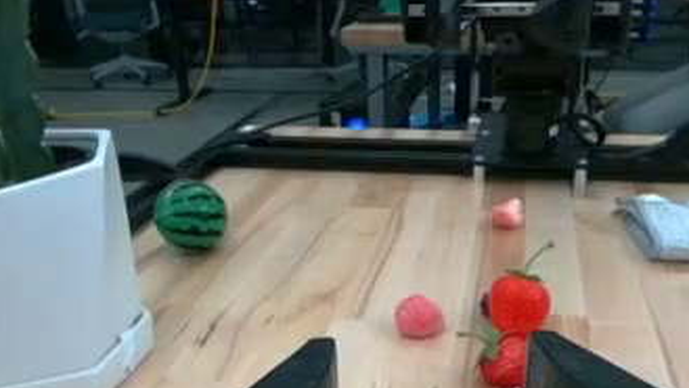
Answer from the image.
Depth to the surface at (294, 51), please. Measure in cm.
~444.2 centimetres
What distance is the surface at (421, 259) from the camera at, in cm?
~56.6 centimetres
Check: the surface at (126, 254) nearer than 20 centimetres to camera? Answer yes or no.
No
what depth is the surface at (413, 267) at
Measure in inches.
~21.6 inches
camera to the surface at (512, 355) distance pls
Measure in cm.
~39.0 centimetres
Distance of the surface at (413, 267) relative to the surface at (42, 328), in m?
~0.285 metres
